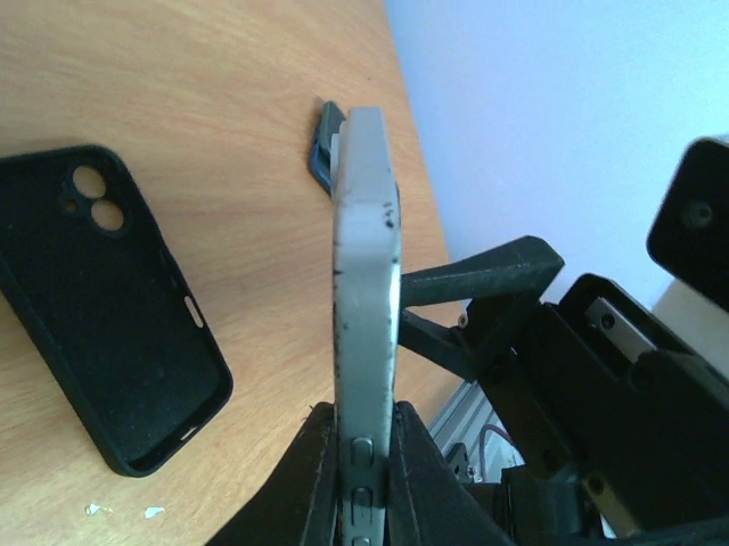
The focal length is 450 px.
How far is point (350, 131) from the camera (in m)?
0.09
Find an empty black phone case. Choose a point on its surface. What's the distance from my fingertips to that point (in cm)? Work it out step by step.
Where the fingertips would meet: at (363, 427), depth ≈ 9.5 cm
Empty black phone case: at (103, 307), depth ≈ 20.9 cm
Ahead = object depth - fingertip depth = 20.9 - 9.5 = 11.4 cm
Right of the fingertips ≈ -12.2 cm
Down from the fingertips ≈ -1.6 cm
Straight-line distance = √(ahead² + right² + down²) = √(11.4² + (-12.2)² + (-1.6)²) = 16.8 cm
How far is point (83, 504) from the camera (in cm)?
18.7
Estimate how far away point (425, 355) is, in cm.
17.2
